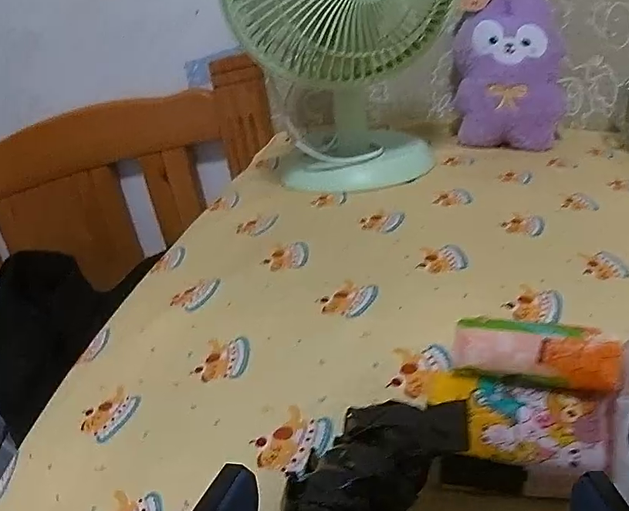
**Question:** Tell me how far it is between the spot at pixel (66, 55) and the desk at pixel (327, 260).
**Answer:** approximately 27.2 inches

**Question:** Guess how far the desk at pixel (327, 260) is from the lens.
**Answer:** approximately 14.1 inches

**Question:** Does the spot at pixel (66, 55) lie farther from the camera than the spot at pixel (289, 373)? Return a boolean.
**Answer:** true

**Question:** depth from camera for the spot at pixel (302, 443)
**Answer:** approximately 8.3 inches

